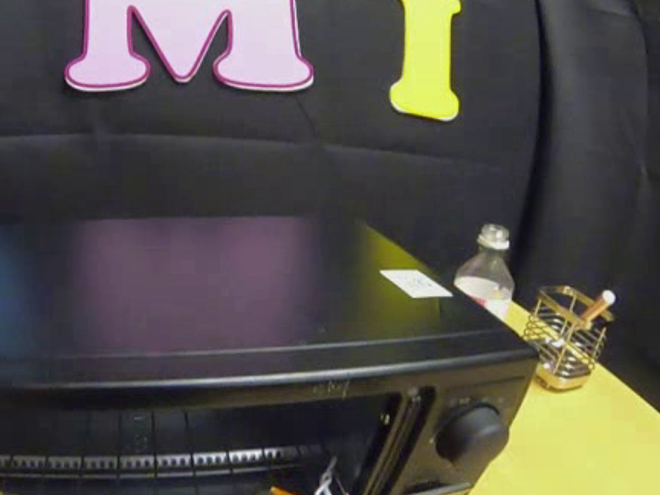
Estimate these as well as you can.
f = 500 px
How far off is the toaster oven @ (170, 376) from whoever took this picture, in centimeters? Somewhere near 16.7 centimeters.
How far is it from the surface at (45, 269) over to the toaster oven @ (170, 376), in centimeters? Estimated: 13.3 centimeters.
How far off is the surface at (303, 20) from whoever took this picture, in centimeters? That's 69.9 centimeters.
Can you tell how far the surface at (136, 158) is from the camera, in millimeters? About 652 millimeters.
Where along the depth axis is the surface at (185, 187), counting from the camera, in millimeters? Somewhere near 696 millimeters.
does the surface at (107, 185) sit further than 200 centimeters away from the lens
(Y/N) N
